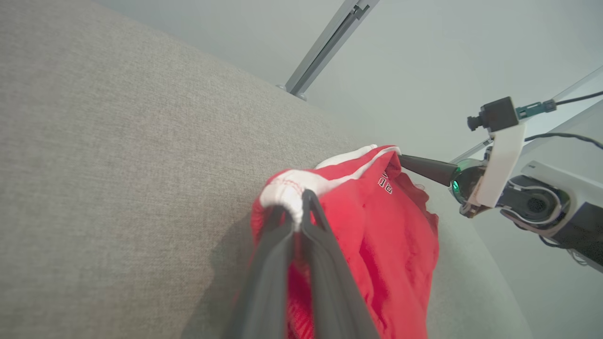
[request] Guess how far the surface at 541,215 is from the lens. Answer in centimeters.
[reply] about 22.8 cm
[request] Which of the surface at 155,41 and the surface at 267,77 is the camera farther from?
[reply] the surface at 267,77
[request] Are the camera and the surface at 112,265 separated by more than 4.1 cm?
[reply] yes
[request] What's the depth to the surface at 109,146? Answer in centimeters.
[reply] about 12.1 cm
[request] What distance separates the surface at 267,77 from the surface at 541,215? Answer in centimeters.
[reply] about 57.0 cm
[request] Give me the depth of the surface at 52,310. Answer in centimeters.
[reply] about 7.8 cm
